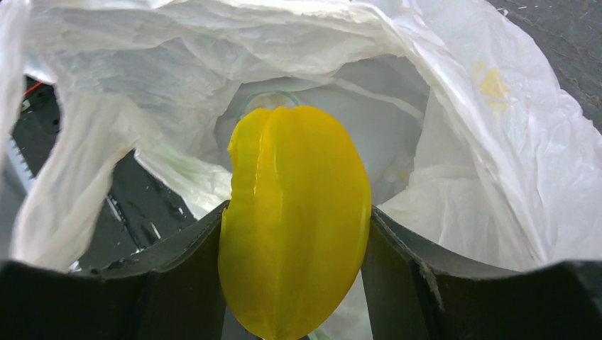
> If you measured from the camera, how much farther would the surface at 374,209 be than the surface at 177,283 (m)? Roughly is fine. Tell me briefly.
0.05 meters behind.
> Give me the depth of the surface at 390,168. Measure in m. Roughly is fine. Tell me briefly.
I'd say 0.28 meters.
> Roughly how far is the surface at 390,168 from the surface at 147,266 in the actual scene (m)? Roughly is fine. Tell me briefly.
Looks like 0.24 meters.
> Checking: how far is the surface at 176,246 from my camera right now (m)? Roughly is fine. Tell me briefly.
0.09 meters.
> Between the surface at 147,266 and the surface at 35,153, which is further from where the shot was taken? Tell me briefly.
My answer is the surface at 35,153.
> Compute the norm of the vector from the surface at 176,246 to the surface at 595,121. Measure in m. Roughly is fine. Tell me briefly.
I get 0.36 meters.
> What's the distance from my viewpoint to the surface at 595,121 (m)? Roughly is fine. Tell me briefly.
I'd say 0.27 meters.
